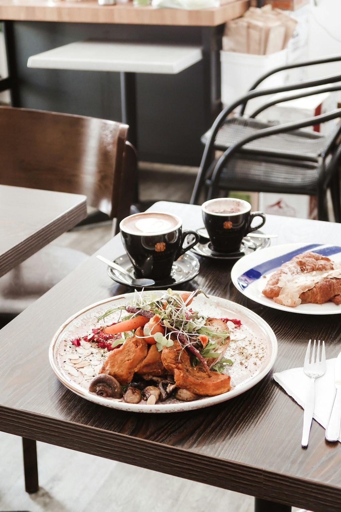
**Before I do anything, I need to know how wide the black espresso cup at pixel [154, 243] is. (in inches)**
Around 4.1 in

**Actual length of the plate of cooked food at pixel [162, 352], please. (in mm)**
Around 285 mm

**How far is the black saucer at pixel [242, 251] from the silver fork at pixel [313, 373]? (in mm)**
Around 392 mm

